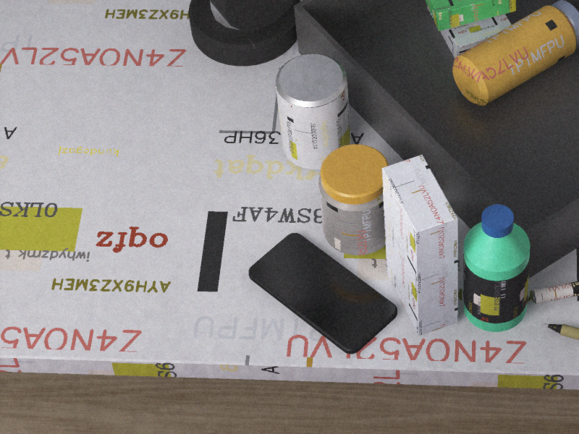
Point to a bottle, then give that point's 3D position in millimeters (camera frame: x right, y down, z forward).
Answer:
(496,271), at (196, 52, 1732)

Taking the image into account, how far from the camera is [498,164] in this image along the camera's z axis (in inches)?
76.29

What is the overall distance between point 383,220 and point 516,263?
17.0 centimetres

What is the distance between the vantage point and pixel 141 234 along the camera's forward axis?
1919 millimetres

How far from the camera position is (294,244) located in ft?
6.187

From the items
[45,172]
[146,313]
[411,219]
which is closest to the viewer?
[411,219]

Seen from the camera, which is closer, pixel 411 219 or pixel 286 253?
pixel 411 219

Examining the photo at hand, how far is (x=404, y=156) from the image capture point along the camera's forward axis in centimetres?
194.7

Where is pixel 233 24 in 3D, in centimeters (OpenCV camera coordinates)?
(-6.1, -21.0, 199.2)

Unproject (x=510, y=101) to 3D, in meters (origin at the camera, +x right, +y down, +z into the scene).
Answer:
(0.240, -0.126, 1.990)

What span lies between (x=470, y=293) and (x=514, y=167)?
207mm

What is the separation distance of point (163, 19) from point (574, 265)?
0.573 metres

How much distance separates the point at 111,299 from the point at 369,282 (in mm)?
264

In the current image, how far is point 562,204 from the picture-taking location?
1.899m

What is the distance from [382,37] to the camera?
206.2 centimetres

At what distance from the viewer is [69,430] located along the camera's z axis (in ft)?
8.778

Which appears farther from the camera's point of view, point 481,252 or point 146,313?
point 146,313

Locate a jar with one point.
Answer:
[517, 53]

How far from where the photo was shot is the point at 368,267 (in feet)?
6.141
